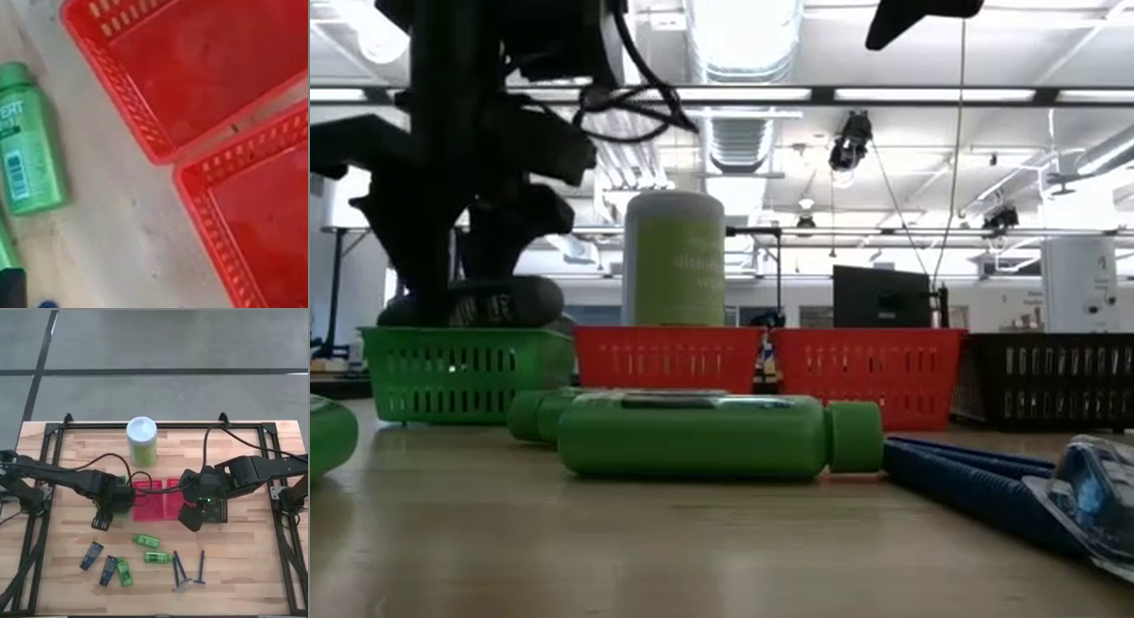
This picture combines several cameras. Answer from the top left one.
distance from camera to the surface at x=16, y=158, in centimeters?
35 cm.

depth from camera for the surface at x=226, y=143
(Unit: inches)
12 in.

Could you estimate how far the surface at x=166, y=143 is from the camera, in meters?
0.35 m.

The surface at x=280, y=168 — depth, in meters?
0.35 m.

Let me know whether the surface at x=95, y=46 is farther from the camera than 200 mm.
Yes.

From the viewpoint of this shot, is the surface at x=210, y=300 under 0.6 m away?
Yes.

